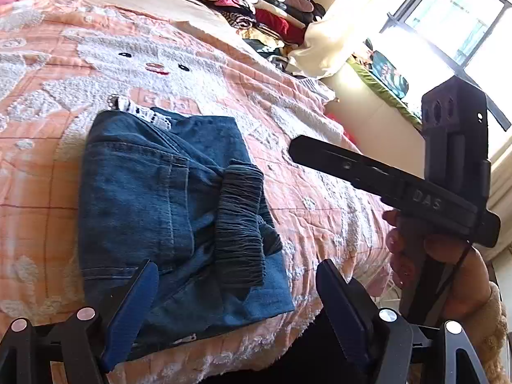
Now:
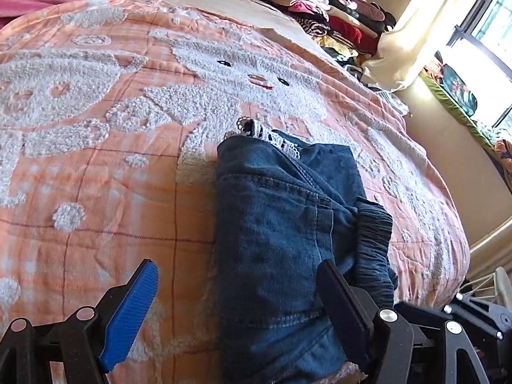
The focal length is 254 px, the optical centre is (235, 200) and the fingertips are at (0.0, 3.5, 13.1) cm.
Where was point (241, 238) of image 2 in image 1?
[91, 197]
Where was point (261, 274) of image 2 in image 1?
[106, 228]
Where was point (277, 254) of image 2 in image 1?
[122, 209]
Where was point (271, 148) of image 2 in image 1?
[132, 118]
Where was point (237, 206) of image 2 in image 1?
[91, 169]
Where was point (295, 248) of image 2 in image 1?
[142, 203]
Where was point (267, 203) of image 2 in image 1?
[118, 164]
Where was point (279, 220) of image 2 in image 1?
[129, 179]
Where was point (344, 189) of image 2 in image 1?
[224, 157]
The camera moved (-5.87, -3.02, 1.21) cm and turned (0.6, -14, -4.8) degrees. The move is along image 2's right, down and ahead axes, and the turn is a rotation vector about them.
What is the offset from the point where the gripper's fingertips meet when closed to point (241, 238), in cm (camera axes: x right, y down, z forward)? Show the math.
Match in image 1: (91, 197)
Lens distortion: too large to triangulate
Depth ≈ 15.3 cm
Right of the camera = (x - centre x) × depth / focal length = (241 - 235) × 15.3 / 254 = 0.4 cm
Down from the camera = (y - centre y) × depth / focal length = (238 - 200) × 15.3 / 254 = 2.3 cm
From the fingertips = (right, down, depth) - fingertips = (0.4, 2.3, 15.3) - (0.0, 3.5, 13.1) = (0.4, -1.2, 2.2) cm
If I closed now, would that point be between the fingertips? no
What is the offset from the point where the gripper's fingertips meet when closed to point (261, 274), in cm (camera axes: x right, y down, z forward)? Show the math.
Match in image 1: (106, 228)
Lens distortion: too large to triangulate
Depth ≈ 14.2 cm
Right of the camera ≈ 1.5 cm
Down from the camera ≈ 4.3 cm
From the fingertips = (right, down, depth) - fingertips = (1.5, 4.3, 14.2) - (0.0, 3.5, 13.1) = (1.5, 0.8, 1.1) cm
If I closed now, would that point be between the fingertips? maybe
